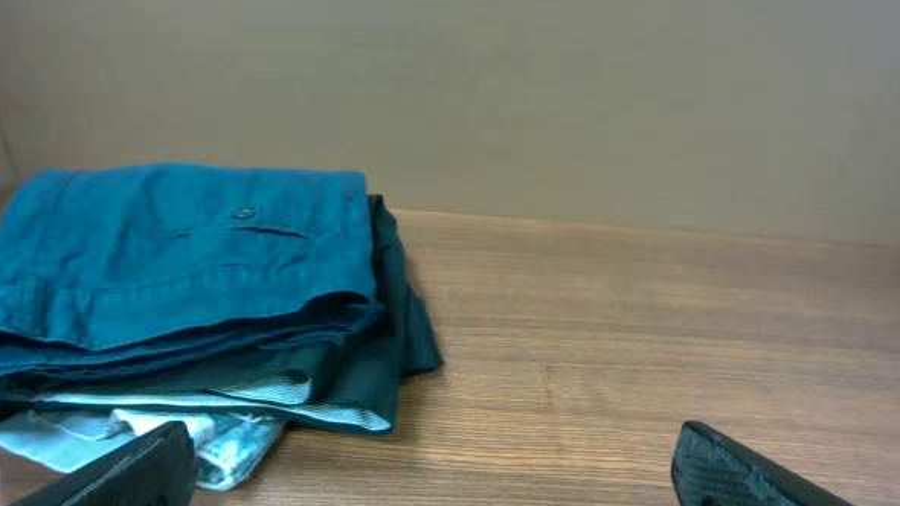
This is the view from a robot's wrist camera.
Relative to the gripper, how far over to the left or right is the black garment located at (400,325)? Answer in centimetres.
2.5 centimetres to the left
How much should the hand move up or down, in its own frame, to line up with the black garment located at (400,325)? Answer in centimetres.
10.4 centimetres down
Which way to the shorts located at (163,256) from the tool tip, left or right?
left
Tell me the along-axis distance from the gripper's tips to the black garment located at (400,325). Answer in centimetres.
20.7 centimetres
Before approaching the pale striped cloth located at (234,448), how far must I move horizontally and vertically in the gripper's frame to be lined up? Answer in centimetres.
10.9 centimetres to the left, 13.0 centimetres down
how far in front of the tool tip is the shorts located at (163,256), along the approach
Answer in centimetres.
20.4 centimetres
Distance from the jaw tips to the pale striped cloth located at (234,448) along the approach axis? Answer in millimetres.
124 millimetres
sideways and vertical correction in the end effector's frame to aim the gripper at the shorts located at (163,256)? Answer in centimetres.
16.8 centimetres to the left, 5.3 centimetres down
